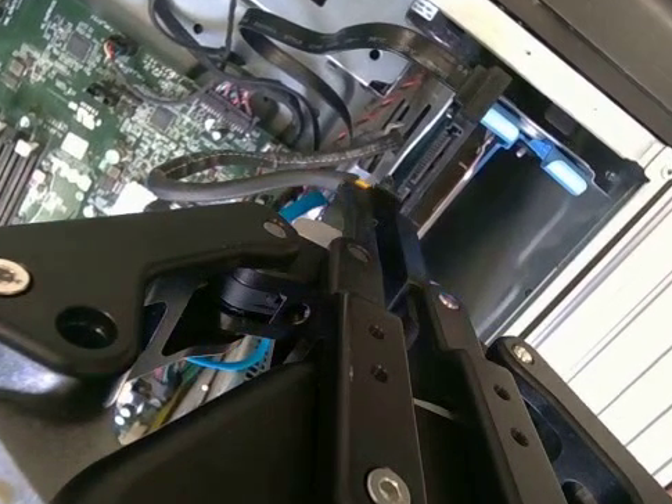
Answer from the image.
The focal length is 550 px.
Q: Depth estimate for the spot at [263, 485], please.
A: 6.8 centimetres
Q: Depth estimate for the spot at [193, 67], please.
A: 32.6 centimetres
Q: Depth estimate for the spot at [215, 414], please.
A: 7.5 centimetres
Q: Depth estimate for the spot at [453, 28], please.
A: 18.4 centimetres
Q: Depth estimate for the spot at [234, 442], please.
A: 7.2 centimetres
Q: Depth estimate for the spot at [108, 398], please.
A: 7.1 centimetres
